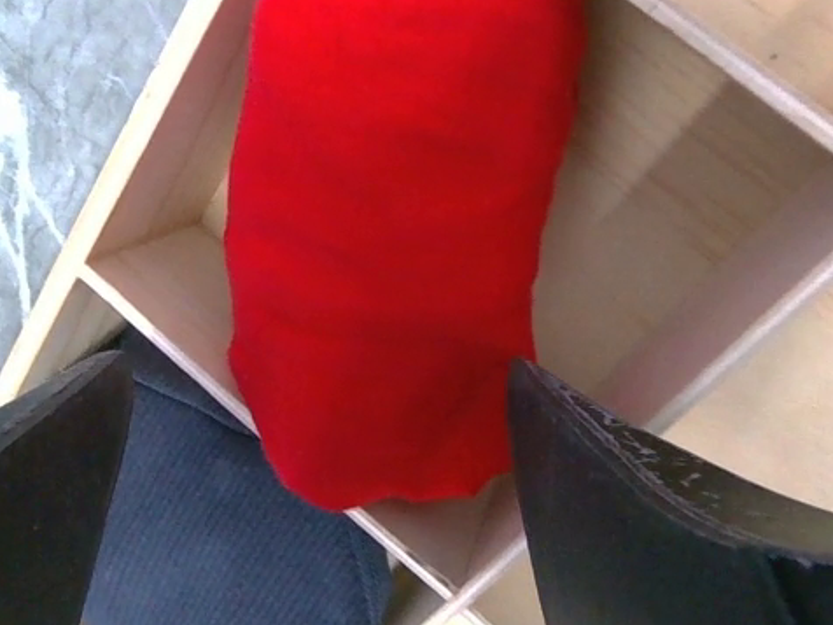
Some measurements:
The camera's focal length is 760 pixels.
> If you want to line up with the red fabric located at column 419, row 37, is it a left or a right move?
Right
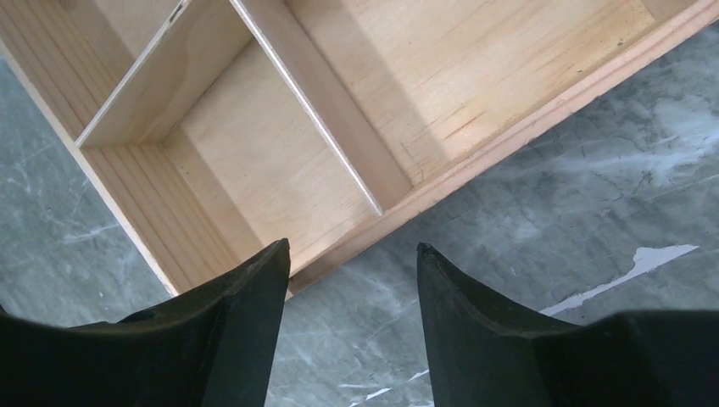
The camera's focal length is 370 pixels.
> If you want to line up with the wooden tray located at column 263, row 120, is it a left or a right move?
Left
